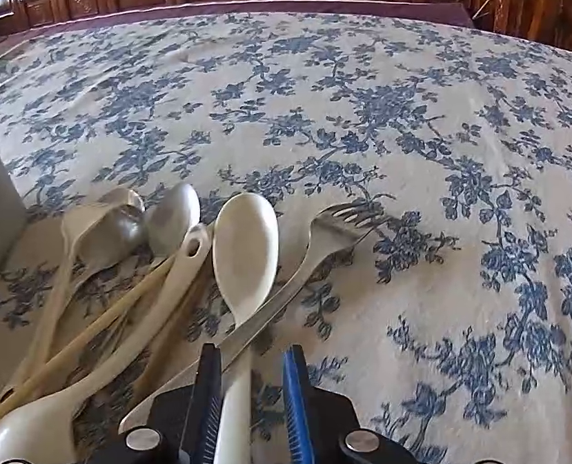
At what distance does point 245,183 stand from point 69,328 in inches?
5.33

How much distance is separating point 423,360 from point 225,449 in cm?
8.9

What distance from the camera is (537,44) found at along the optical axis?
487mm

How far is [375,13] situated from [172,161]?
0.85 meters

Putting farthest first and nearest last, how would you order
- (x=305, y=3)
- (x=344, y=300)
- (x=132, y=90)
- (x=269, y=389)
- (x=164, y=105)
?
1. (x=305, y=3)
2. (x=132, y=90)
3. (x=164, y=105)
4. (x=344, y=300)
5. (x=269, y=389)

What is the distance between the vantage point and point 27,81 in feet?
1.53

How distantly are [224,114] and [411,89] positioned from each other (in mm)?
166

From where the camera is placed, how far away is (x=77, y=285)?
0.670ft

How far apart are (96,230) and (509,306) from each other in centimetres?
21.0

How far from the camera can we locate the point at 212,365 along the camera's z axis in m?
0.11

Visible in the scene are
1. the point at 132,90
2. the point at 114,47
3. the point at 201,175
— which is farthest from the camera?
the point at 114,47

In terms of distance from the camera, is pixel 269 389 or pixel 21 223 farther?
pixel 21 223

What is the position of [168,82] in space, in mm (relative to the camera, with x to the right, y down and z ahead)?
(-114, -150, 392)

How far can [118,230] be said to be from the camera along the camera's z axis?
0.21 m

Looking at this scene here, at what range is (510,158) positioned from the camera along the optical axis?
10.83 inches

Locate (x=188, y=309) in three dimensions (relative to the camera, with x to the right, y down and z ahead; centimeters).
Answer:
(-4.6, 3.7, 19.4)

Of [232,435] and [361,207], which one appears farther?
[361,207]

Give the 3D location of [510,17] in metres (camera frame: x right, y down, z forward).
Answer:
(0.458, -0.434, 0.692)

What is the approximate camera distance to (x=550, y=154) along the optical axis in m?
0.28

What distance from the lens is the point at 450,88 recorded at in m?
0.36

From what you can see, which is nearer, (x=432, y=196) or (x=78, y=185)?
(x=432, y=196)

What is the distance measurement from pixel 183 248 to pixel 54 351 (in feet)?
0.27

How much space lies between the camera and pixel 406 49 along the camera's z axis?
433 millimetres
